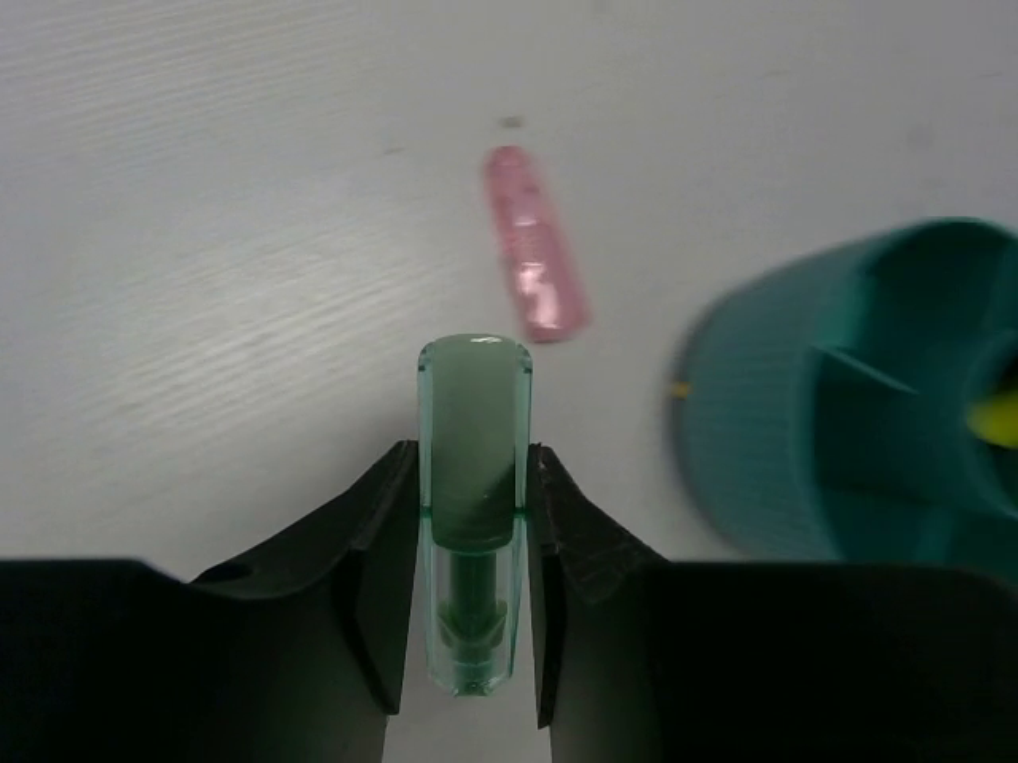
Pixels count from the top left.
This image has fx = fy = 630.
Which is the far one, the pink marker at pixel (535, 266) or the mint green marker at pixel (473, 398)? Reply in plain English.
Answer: The pink marker, I'd say.
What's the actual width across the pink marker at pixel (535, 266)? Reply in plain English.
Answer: I'd say 0.030 m.
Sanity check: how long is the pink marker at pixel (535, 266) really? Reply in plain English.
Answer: My estimate is 0.090 m.
